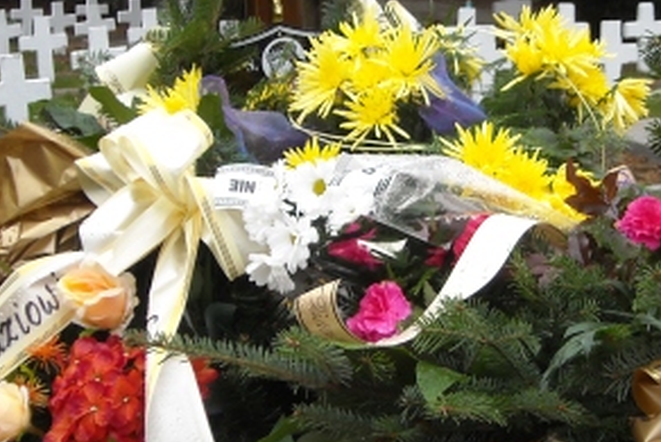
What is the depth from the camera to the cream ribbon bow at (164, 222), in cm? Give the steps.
Opposite edges: (111, 131), (232, 278)
Physical span parallel to the image plane ≈ 18.9 cm
Apparent span = √((232 - 111)² + (278 - 131)²) = 190 px
Focal length ≈ 1460 px
Depth = focal length · physical span / apparent span = 1460 · 18.9 / 190 = 145.2 cm
